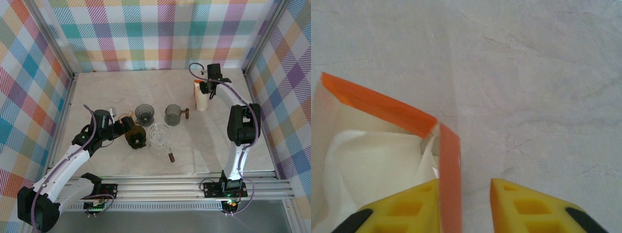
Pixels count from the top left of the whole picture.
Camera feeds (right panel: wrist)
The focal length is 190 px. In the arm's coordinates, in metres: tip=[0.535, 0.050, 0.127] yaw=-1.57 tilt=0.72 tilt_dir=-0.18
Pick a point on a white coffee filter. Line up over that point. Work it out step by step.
White coffee filter: pixel (374, 165)
Going straight down, the gripper lands at: (451, 177)
Error right in the picture ≈ -0.076 m
Error up in the picture ≈ 0.013 m
Picture right, in the arm's axes = (cos(yaw), sin(yaw)) = (cos(-1.57), sin(-1.57)) = (0.001, -1.000)
Picture up, in the arm's axes = (-sin(yaw), cos(yaw)) = (1.000, 0.001)
Move = error right * picture right + error up * picture up = -0.076 * (0.001, -1.000) + 0.013 * (1.000, 0.001) = (0.013, 0.076) m
New position = tip + move = (0.535, 0.050) + (0.013, 0.076) = (0.548, 0.126) m
Distance to move = sqrt(0.013^2 + 0.076^2) = 0.077 m
Lined up already (within 0.02 m)? 0.077 >= 0.02, so no
